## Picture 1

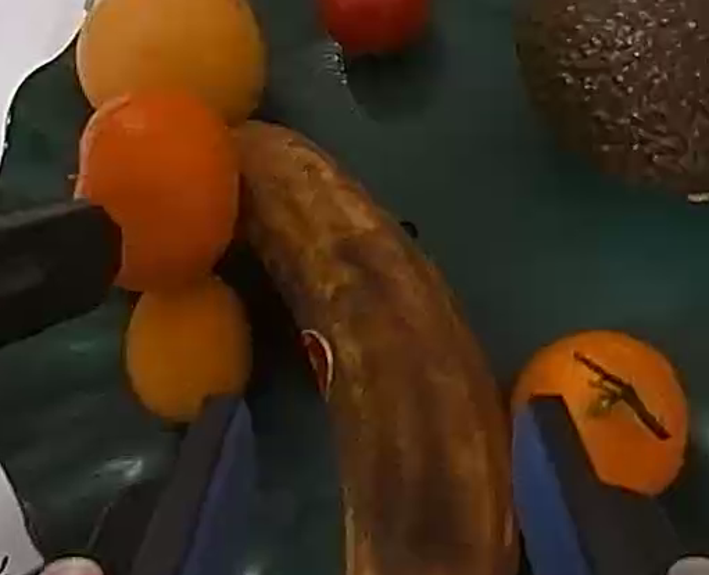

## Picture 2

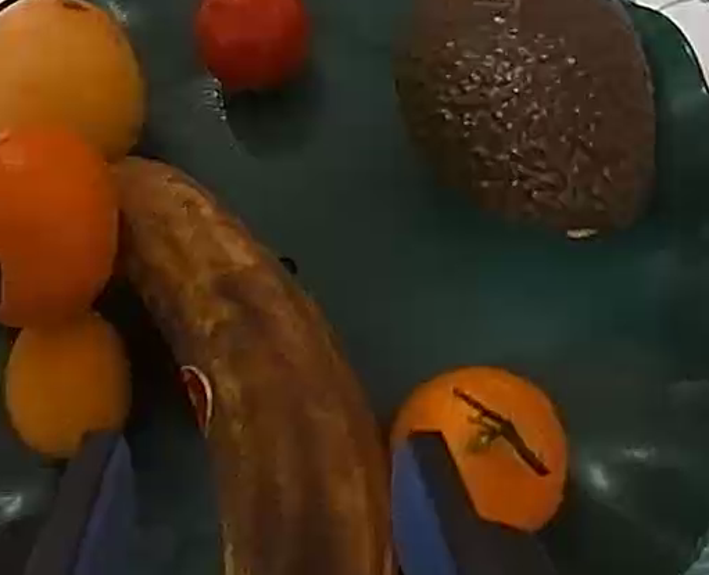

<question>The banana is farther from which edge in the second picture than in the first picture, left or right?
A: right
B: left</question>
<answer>A: right</answer>
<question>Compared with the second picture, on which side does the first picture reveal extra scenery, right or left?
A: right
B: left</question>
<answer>B: left</answer>
